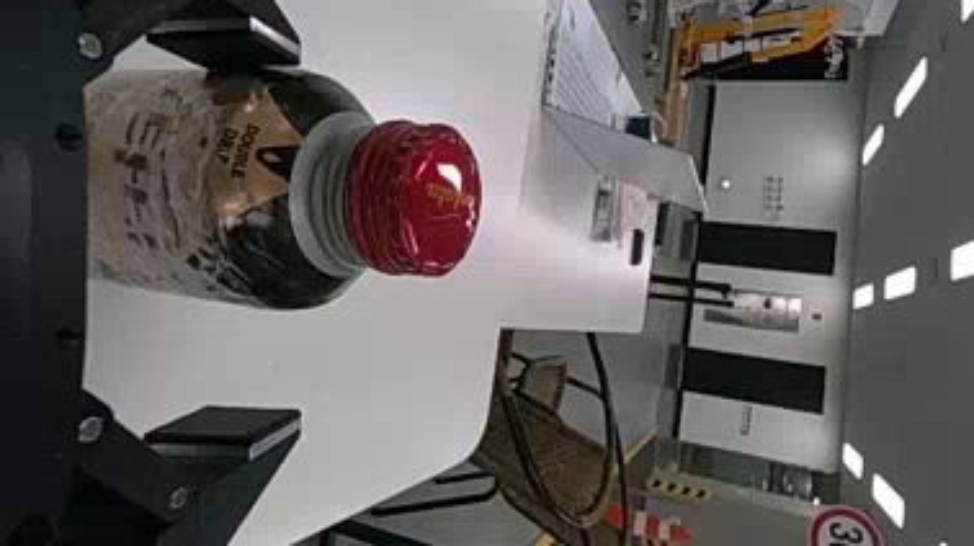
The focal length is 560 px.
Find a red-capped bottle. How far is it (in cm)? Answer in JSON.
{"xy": [264, 194], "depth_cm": 12.5}
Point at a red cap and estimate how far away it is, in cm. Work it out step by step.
Pixel: (416, 178)
Edges: (414, 124), (414, 274)
Size in the image = 274 − 124 = 150 px
Physical size ≈ 3.5 cm
Depth = focal length × physical size ÷ size in the image = 560 × 3.5 ÷ 150 = 13.1 cm
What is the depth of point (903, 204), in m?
6.325
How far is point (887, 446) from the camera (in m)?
5.998
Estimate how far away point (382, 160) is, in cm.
12.4
